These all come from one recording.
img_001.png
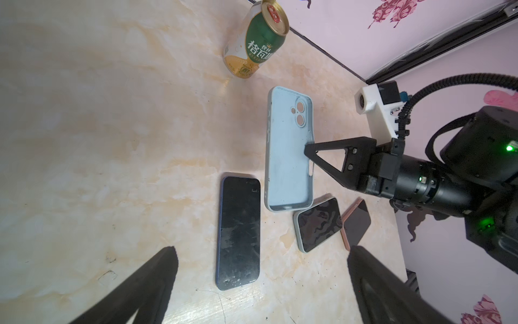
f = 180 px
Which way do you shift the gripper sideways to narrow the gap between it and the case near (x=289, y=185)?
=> Right
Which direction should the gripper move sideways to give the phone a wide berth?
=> Right
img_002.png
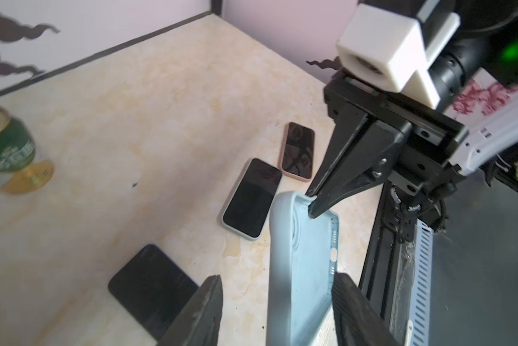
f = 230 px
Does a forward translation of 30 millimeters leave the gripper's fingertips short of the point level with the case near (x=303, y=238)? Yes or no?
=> Yes
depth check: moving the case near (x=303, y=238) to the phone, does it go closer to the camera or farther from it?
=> Farther
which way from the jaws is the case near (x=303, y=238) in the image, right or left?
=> Right
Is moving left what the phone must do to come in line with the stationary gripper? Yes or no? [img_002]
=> No
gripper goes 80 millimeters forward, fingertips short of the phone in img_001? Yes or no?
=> Yes
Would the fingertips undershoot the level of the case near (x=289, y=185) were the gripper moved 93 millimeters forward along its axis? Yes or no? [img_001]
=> Yes
